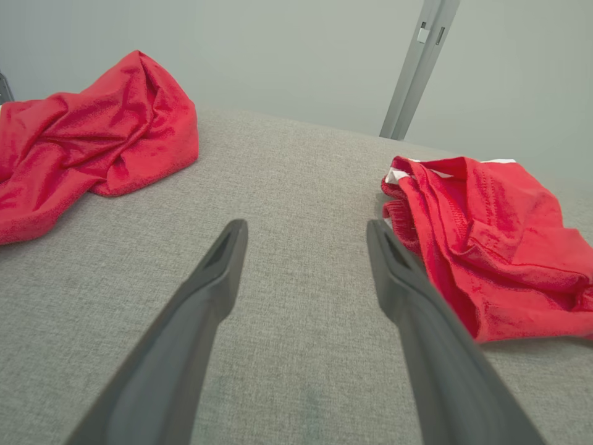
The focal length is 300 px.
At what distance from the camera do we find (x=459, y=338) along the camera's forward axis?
0.07m

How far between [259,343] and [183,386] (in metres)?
0.12

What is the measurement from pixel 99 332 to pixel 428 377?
0.17m

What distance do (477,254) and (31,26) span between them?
98.5 cm

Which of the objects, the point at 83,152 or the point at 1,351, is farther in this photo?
the point at 83,152

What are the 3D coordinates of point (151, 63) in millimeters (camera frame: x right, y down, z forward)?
(-137, -149, 275)

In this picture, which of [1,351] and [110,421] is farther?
[1,351]

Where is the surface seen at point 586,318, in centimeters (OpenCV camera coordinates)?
(17.6, 5.9, 17.6)

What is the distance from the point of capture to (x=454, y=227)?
19.6cm

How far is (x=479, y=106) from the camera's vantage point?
703mm

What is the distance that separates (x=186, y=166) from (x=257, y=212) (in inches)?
3.55

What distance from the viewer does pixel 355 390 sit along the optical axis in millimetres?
163

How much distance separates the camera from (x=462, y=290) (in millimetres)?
174

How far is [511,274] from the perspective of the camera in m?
0.18

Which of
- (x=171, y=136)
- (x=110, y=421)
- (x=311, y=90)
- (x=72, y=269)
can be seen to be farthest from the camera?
(x=311, y=90)

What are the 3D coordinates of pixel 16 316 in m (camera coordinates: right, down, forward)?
(-0.154, 0.052, 0.162)

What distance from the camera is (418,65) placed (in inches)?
25.96

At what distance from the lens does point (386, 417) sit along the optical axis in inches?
6.15

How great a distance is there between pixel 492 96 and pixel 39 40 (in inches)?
42.43

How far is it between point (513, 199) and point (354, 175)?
147 mm

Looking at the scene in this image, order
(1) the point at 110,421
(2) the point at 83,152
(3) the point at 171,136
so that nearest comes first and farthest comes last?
(1) the point at 110,421, (2) the point at 83,152, (3) the point at 171,136

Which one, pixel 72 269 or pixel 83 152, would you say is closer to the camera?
pixel 72 269

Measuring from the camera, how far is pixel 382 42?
2.068 feet
